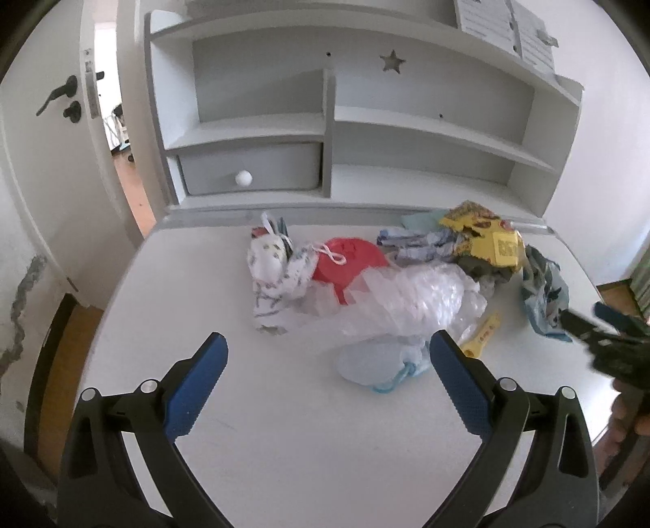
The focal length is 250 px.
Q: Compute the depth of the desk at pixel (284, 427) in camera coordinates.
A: 15.7 cm
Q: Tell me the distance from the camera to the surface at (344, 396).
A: 17.8 cm
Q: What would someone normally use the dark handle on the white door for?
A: Opening and closing the door
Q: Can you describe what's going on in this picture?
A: Black grippers with blue pads reach over a white desk holding a pile of crumpled bags, wrappers and cloth items, with a shelf unit behind it and an open door to the left.
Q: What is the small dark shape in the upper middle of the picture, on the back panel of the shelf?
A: It is a star-shaped decoration or cutout.
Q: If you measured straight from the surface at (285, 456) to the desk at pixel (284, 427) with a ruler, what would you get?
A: 2.4 cm
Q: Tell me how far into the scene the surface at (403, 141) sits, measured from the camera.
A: 43.8 cm
